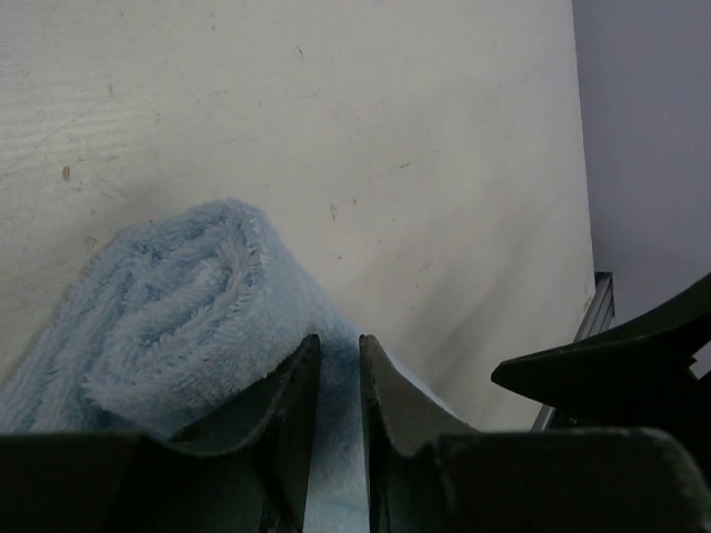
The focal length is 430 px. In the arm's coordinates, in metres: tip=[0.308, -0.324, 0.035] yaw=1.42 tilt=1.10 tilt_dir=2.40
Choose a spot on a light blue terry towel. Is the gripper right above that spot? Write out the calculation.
Light blue terry towel: at (196, 302)
Spot straight below the gripper: (338, 341)
Gap right in the picture ≈ -0.052 m
Gap up in the picture ≈ 0.016 m
Picture right, in the arm's axes = (cos(yaw), sin(yaw)) = (cos(1.42), sin(1.42)) = (0.150, 0.989)
Picture up, in the arm's axes = (-sin(yaw), cos(yaw)) = (-0.989, 0.150)
Move = gap right × picture right + gap up × picture up = -0.052 × (0.150, 0.989) + 0.016 × (-0.989, 0.150) = (-0.024, -0.049) m
Target = tip + move = (0.308, -0.324) + (-0.024, -0.049) = (0.284, -0.373) m
Distance to move = √((-0.024)² + (-0.049)²) = 0.055 m
Lined up (within 0.02 m)? 0.055 ≥ 0.02, so no
